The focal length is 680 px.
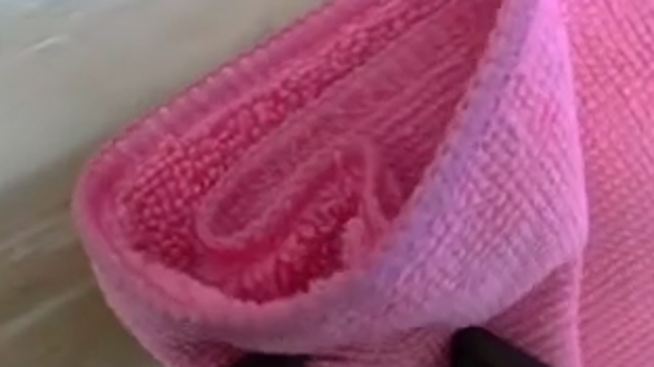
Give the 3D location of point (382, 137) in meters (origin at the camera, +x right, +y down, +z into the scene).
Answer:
(0.008, -0.006, 0.099)

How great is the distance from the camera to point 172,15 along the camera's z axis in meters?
0.094

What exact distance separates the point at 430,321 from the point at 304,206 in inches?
0.99

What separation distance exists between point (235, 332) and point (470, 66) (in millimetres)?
51

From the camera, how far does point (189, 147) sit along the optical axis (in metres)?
0.095

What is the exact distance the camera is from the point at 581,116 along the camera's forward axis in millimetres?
111

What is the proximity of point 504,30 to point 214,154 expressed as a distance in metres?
0.045

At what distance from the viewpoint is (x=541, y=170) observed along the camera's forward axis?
0.101 metres

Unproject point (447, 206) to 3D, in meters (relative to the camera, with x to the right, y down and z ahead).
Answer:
(0.017, 0.003, 0.096)

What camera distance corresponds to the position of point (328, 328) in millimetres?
94

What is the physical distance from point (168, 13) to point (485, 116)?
4.6 cm

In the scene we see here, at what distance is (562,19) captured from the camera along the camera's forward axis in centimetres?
10.7

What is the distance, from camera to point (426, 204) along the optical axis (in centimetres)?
9.5

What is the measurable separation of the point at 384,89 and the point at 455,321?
0.119 ft

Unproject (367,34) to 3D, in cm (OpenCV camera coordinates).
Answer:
(0.6, -2.1, 10.0)

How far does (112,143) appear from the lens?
94 mm

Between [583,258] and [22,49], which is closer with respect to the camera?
[22,49]

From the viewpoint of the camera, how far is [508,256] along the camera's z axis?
3.98 inches

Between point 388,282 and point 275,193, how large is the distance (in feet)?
0.067

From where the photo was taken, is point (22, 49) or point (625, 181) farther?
point (625, 181)
